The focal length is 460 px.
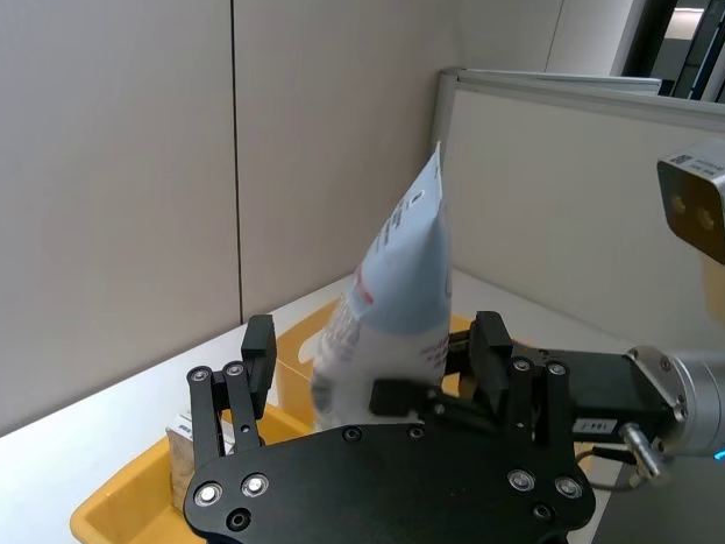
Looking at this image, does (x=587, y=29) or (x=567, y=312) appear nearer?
(x=567, y=312)

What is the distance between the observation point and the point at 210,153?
52.5 cm

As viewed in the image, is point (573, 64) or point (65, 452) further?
point (573, 64)

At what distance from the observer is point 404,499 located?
99 mm

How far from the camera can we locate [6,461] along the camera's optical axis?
1.440ft

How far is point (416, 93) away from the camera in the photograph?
77.3 centimetres

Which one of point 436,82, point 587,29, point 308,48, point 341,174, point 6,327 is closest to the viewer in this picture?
point 6,327

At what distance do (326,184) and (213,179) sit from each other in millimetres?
200

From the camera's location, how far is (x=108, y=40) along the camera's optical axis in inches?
15.87

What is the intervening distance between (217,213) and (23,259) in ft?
0.682

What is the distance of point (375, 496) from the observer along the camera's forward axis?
100 millimetres

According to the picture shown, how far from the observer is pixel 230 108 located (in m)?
0.522

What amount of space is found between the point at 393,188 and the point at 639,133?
1.276 feet

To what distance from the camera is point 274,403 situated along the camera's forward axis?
1.730 feet

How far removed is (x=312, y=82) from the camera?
0.596 metres

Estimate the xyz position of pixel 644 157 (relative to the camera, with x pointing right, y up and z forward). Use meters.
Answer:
(0.389, 0.158, 0.633)

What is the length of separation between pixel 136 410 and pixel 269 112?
38.3 cm

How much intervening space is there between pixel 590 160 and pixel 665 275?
7.80 inches

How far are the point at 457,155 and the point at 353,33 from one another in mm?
305

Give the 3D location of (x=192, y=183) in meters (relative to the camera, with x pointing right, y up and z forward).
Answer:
(-0.194, 0.101, 0.523)

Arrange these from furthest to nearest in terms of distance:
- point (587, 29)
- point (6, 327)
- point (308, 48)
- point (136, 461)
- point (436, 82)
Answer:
point (587, 29) → point (436, 82) → point (308, 48) → point (6, 327) → point (136, 461)

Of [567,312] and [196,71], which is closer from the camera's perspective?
[196,71]

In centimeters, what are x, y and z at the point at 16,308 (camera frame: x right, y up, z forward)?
(-33.0, -3.4, 43.1)
